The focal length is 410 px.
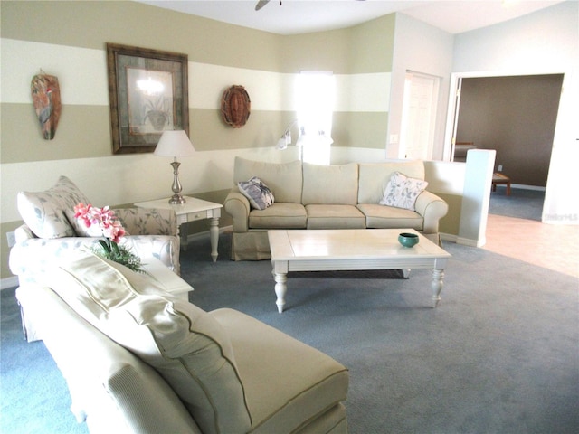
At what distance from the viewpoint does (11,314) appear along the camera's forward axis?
2947mm

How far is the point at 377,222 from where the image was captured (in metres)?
4.11

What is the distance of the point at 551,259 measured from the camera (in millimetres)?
4367

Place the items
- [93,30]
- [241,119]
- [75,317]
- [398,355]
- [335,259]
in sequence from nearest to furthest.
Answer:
[75,317] → [398,355] → [335,259] → [93,30] → [241,119]

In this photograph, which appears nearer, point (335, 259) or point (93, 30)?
point (335, 259)

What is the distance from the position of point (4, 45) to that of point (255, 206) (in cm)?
241

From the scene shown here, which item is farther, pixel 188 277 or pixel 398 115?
pixel 398 115

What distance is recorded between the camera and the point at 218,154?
16.1ft

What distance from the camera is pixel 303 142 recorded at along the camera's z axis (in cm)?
525

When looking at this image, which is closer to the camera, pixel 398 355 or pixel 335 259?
pixel 398 355

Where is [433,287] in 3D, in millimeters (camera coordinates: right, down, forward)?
(1092, 538, 3117)

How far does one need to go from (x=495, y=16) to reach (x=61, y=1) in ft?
16.8

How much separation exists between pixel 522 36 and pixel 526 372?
16.4 ft

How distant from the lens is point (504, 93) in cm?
830

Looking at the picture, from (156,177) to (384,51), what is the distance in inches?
125

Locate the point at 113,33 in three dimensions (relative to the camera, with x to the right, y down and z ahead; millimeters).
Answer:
(-1594, -1668, 3730)

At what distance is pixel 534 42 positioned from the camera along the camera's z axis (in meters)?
5.54

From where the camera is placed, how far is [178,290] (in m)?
2.18

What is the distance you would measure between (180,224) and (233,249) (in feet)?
1.91

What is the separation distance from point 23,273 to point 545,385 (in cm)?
306

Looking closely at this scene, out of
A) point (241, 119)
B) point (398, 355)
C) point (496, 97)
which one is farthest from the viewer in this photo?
point (496, 97)

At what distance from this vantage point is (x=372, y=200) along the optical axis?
15.3 ft

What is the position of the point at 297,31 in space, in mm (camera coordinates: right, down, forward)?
(98, -2376, 5262)
